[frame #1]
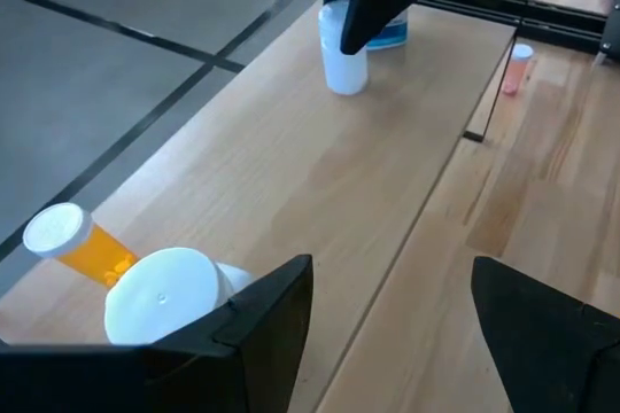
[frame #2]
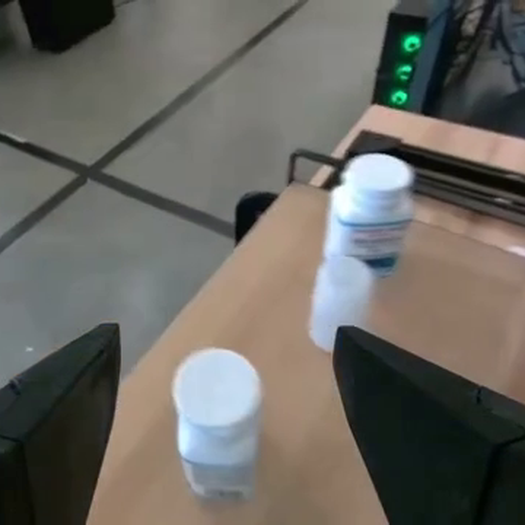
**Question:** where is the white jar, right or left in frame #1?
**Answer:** left

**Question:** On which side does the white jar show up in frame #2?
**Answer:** right

